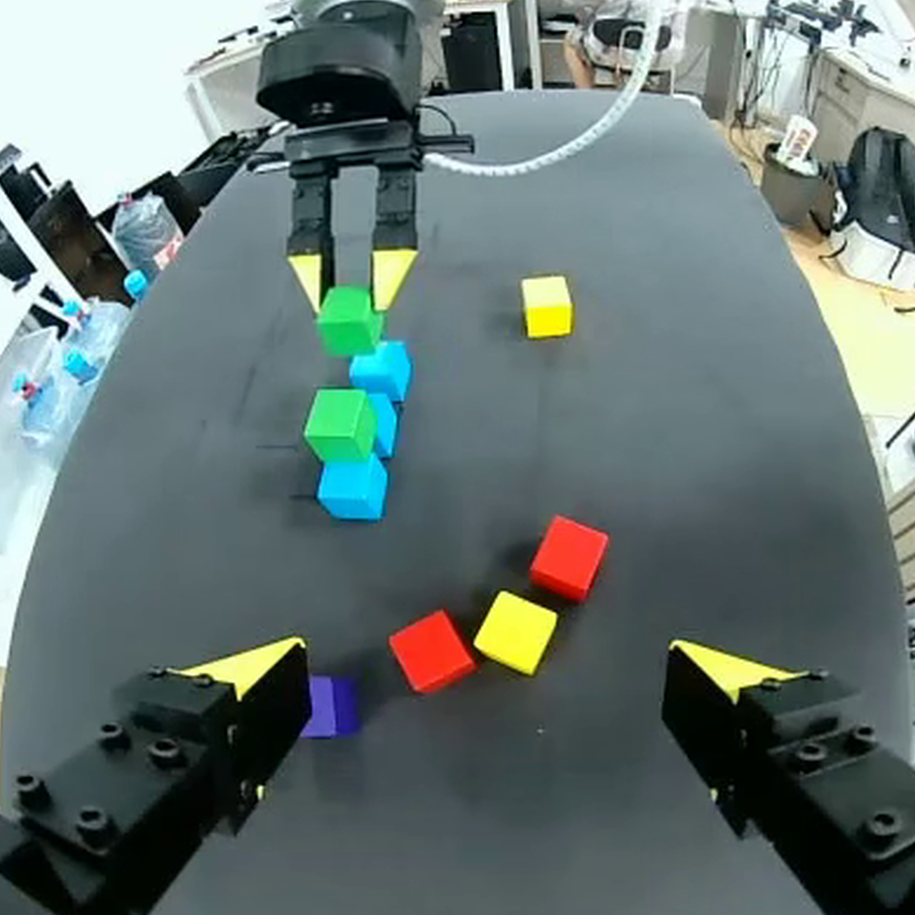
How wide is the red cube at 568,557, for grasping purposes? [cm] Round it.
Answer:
The red cube at 568,557: about 3 cm.
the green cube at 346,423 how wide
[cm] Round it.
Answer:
My estimate is 4 cm.
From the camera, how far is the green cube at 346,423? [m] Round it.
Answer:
Its depth is about 0.25 m.
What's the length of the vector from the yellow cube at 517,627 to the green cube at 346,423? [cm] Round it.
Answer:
That's roughly 13 cm.
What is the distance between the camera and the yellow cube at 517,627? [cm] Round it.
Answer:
I'd estimate 22 cm.
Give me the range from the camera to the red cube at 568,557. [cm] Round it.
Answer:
Approximately 24 cm.
